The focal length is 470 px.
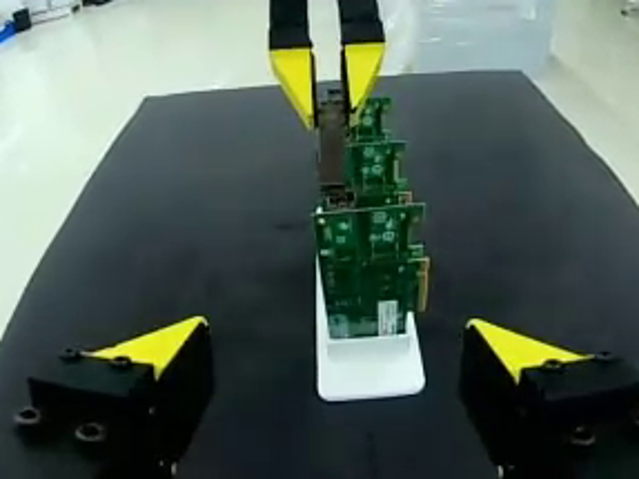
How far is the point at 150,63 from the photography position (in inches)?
124.47

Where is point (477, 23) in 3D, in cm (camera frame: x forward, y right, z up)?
(217.8, 83.5, 111.9)

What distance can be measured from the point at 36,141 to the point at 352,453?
280.6 centimetres

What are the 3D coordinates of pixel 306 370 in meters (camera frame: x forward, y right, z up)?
(0.365, -0.011, -0.105)

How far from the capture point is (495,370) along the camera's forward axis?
0.092 meters

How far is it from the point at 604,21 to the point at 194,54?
362.9 cm

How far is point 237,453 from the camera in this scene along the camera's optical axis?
0.312m

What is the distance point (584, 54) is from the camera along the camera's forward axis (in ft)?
9.093

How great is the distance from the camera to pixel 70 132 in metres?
2.452

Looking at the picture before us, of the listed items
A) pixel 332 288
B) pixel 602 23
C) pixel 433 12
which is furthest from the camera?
pixel 602 23

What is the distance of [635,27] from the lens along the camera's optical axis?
128.72 inches

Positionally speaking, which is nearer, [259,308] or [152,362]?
[152,362]

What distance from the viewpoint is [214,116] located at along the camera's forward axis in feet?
2.334

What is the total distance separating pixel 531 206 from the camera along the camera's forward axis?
484 millimetres

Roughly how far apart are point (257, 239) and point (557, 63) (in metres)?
2.956

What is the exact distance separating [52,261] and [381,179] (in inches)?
15.05

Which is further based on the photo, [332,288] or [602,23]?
[602,23]

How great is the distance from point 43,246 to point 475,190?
1.802 meters

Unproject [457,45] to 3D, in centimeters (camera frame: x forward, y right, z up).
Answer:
(226.2, 73.6, 101.7)

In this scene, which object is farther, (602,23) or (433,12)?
(602,23)

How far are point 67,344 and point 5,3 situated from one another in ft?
20.809

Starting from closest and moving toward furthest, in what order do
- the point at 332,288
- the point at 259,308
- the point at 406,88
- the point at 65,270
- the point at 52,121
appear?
the point at 332,288 → the point at 259,308 → the point at 65,270 → the point at 406,88 → the point at 52,121

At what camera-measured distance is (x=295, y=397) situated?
0.347m
